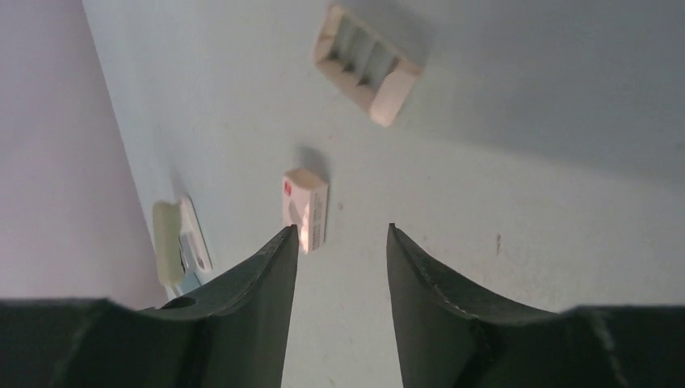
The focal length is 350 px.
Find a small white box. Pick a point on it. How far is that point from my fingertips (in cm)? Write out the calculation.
Where the fingertips would meet: at (341, 233), depth ≈ 14.9 cm
Small white box: at (305, 189), depth ≈ 22.7 cm
Forward = object depth - fingertip depth = 22.7 - 14.9 = 7.8 cm
Right of the fingertips ≈ -2.4 cm
Down from the fingertips ≈ -2.0 cm
Straight-line distance = √(forward² + right² + down²) = √(7.8² + (-2.4)² + (-2.0)²) = 8.4 cm
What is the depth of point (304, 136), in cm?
24.1
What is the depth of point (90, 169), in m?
0.627
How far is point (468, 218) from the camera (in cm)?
17.1
